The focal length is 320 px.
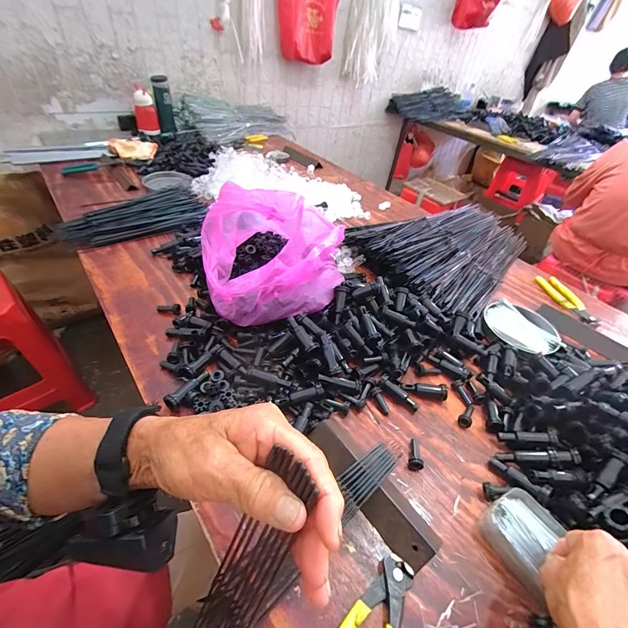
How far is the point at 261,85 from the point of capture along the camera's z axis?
1663 millimetres

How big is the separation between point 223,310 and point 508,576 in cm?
47.4

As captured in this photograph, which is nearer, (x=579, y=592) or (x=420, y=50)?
(x=579, y=592)

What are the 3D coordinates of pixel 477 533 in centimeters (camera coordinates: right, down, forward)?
(18.4, 24.6, 36.0)

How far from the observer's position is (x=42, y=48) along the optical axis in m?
1.00

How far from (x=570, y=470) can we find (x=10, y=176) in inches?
60.10

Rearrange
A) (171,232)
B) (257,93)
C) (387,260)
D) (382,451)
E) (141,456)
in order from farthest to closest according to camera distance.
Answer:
(257,93), (171,232), (387,260), (382,451), (141,456)

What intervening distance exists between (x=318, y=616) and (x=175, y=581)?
290 millimetres

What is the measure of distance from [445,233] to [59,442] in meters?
0.82

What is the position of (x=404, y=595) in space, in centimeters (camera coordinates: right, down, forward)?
(8.6, 26.8, 30.6)

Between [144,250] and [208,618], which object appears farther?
[208,618]

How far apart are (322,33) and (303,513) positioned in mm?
2009

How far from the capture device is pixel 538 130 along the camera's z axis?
6.370 feet

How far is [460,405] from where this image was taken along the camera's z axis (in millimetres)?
481

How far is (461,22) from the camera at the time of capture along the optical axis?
6.762ft

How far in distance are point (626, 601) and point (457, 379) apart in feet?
0.95

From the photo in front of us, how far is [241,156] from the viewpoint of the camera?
1.13 meters

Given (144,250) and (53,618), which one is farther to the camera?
(144,250)

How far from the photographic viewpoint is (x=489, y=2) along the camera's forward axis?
73.35 inches

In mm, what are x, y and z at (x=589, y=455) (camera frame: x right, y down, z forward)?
(344, 177, 401)

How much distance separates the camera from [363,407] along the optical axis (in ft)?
1.50

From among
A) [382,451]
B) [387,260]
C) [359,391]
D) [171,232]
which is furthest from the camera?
[171,232]

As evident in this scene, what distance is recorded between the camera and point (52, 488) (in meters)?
0.24
